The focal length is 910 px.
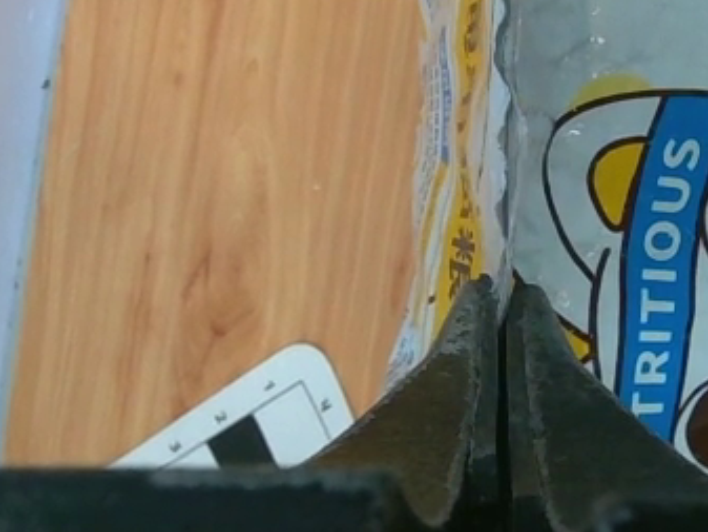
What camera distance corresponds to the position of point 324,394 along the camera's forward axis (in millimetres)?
486

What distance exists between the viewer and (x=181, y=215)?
0.536 meters

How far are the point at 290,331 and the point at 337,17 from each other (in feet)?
0.546

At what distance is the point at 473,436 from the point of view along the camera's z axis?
0.088 meters

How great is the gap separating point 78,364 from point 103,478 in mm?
570

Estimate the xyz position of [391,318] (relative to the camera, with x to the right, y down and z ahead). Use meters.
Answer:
(0.021, 0.026, 0.463)

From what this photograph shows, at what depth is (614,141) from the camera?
175mm

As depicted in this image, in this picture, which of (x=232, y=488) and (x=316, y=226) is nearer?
(x=232, y=488)

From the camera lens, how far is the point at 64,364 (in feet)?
1.943

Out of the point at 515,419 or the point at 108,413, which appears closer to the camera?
the point at 515,419

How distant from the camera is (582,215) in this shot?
17.7 centimetres

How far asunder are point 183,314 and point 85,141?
0.418 feet

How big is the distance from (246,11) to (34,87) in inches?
6.70

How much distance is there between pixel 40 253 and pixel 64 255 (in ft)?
0.066

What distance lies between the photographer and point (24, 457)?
2.015ft

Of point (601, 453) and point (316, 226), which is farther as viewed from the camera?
point (316, 226)

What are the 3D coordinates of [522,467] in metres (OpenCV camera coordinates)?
(0.015, 0.018, 0.079)

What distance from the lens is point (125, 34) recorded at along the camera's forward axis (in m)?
0.557

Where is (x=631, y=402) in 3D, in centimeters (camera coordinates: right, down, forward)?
(5.8, 2.9, 18.6)

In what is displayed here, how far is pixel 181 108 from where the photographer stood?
0.534m

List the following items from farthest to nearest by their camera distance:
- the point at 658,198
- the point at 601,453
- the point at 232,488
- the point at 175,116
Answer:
the point at 175,116
the point at 658,198
the point at 601,453
the point at 232,488

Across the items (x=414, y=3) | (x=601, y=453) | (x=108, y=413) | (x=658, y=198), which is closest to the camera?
(x=601, y=453)

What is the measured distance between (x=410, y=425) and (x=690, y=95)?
0.119 m
